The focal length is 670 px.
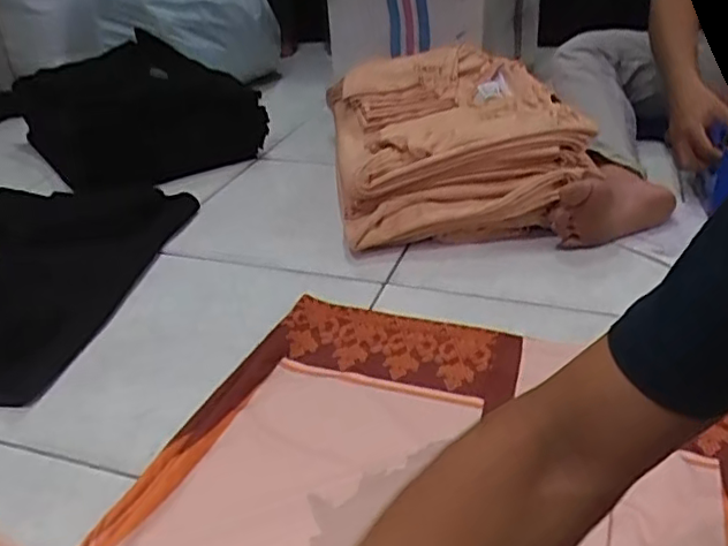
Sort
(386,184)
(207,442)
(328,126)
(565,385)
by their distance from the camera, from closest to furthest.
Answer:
(565,385), (207,442), (386,184), (328,126)

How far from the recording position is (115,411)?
760mm

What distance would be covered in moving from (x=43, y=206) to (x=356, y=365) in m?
0.70

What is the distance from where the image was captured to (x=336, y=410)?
2.361 feet

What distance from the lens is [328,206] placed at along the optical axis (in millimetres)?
1428

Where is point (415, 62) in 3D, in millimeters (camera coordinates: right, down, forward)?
(107, -438, 1407)

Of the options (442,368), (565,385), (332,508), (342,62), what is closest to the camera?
(565,385)

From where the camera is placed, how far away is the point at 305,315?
0.84 meters

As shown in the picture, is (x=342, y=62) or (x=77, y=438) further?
(x=342, y=62)

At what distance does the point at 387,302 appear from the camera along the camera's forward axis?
2.961 ft

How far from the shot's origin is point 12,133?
1.56 metres

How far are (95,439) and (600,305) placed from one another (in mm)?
700

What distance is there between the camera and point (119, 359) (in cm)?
82.5

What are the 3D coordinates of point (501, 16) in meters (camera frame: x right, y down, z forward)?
(0.340, -0.633, 1.666)

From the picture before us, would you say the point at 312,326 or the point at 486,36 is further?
the point at 486,36

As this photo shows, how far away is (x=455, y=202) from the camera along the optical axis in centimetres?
94.8

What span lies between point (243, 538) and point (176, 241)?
619mm

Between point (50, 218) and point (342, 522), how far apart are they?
853 mm

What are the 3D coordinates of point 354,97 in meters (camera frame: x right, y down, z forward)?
(-0.020, -0.352, 1.351)

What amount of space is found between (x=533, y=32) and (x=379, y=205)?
3.839ft

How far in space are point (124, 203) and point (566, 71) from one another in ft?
2.83

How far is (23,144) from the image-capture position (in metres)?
1.57

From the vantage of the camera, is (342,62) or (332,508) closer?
(332,508)
